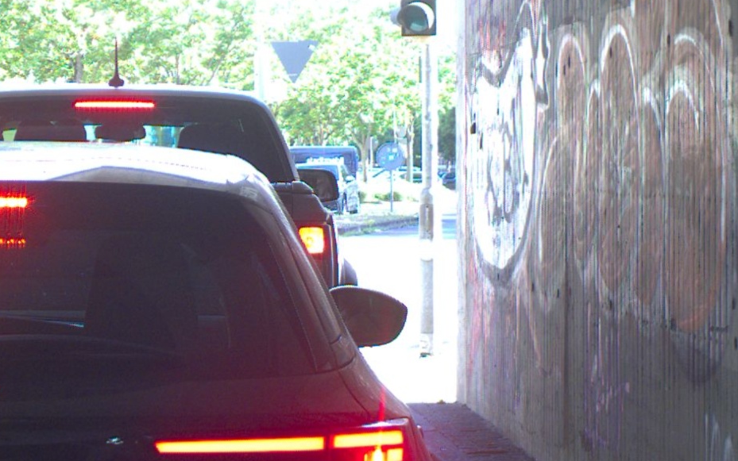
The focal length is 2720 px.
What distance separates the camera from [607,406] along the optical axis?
1165 cm

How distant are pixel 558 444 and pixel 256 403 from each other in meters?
8.58

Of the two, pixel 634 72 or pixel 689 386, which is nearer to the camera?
pixel 689 386

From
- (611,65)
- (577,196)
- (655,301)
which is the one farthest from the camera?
(577,196)

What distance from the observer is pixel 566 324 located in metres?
12.7

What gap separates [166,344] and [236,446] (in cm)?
24

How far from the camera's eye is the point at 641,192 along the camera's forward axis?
1078 cm

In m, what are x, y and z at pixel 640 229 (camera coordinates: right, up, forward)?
(1.06, 0.00, 10.77)

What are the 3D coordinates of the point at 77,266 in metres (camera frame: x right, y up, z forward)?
(-0.51, -0.06, 4.72)

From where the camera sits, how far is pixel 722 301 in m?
9.18

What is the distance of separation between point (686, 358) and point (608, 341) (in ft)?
5.43

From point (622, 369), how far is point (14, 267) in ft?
21.8

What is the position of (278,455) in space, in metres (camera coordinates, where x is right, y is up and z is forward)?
(-0.15, -0.36, 4.40)

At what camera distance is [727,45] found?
9.13 meters

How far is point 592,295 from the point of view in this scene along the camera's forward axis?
12.0 metres

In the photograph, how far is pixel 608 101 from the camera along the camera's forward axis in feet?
37.9

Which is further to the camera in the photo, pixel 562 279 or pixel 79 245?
pixel 562 279

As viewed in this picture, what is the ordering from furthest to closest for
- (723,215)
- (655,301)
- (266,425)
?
(655,301)
(723,215)
(266,425)

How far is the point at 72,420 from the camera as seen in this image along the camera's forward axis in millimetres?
4395

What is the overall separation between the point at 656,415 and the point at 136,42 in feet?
227

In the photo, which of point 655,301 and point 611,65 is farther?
point 611,65

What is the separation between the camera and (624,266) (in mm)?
11133

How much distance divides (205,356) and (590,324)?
24.5 feet
